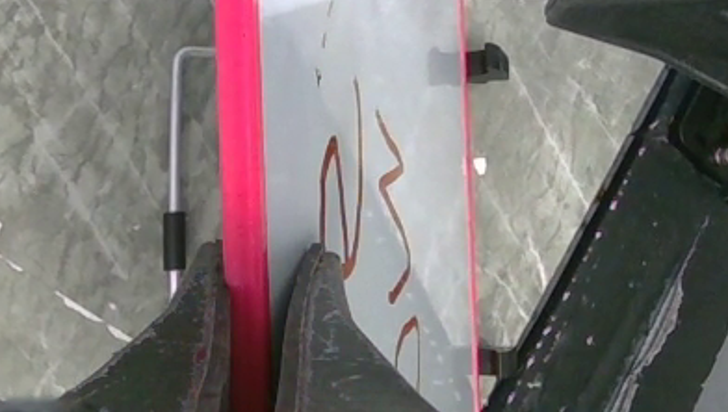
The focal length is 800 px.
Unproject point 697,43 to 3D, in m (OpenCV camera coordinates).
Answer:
(0.075, -0.037, 0.186)

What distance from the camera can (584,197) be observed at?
1.520 feet

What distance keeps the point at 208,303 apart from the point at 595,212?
0.39 metres

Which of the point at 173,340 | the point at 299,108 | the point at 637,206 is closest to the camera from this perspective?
the point at 173,340

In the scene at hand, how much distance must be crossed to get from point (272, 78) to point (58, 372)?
0.856ft

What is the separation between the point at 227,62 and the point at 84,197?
0.25 m

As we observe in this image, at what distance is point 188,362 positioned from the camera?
0.296 ft

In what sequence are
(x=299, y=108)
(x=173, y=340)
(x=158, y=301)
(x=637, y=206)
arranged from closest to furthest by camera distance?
1. (x=173, y=340)
2. (x=299, y=108)
3. (x=158, y=301)
4. (x=637, y=206)

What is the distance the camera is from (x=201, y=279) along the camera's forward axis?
4.65 inches

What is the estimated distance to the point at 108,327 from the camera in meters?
0.35

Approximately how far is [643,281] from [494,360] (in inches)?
4.66

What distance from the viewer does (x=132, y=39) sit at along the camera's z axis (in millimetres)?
354

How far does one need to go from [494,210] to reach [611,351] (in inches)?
4.33

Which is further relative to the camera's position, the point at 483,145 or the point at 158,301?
the point at 483,145

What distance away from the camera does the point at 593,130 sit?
46.7 cm

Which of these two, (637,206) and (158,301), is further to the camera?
(637,206)

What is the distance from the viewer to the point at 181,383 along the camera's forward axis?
0.08 metres

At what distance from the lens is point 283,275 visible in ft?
0.40

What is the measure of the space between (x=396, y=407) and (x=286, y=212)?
55 millimetres

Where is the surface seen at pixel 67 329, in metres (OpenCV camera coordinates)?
(-0.129, 0.053, 0.341)

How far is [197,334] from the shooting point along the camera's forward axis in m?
0.10

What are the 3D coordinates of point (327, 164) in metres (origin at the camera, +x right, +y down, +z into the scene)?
(-0.007, -0.008, 0.158)
